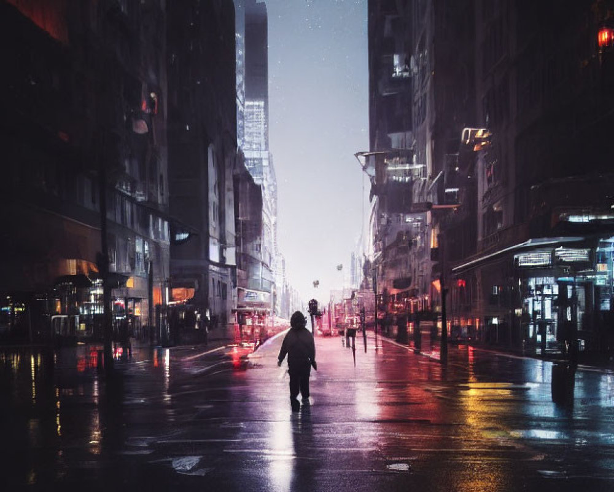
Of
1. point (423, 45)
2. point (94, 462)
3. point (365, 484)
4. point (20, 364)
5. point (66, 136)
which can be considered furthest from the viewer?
point (423, 45)

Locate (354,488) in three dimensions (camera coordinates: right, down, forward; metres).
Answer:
(0.52, 2.63, 7.68)

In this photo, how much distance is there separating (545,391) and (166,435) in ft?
32.8

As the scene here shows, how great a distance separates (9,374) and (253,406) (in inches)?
492

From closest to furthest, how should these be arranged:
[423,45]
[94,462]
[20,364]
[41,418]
1. [94,462]
2. [41,418]
3. [20,364]
4. [423,45]

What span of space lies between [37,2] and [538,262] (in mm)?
27551

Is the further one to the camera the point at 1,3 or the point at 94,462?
the point at 1,3

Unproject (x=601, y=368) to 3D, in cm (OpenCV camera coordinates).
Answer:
(972, 404, 2338)

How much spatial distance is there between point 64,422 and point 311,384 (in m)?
8.14

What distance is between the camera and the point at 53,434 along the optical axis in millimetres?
11859

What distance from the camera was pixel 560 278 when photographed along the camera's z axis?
3161 cm

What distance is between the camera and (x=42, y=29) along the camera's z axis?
3625 cm

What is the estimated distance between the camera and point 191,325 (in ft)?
163

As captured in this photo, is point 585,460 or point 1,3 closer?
point 585,460

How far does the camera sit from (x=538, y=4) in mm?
37250

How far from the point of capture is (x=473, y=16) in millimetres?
53938

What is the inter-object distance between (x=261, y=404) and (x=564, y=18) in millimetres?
27398

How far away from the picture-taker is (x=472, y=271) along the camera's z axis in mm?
51125

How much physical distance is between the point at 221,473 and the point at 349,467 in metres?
1.58

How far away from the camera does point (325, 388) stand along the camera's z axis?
18.7m

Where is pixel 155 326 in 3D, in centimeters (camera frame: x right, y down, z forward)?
(-1090, 574, 5078)

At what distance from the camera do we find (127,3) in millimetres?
52031

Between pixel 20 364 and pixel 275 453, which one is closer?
pixel 275 453
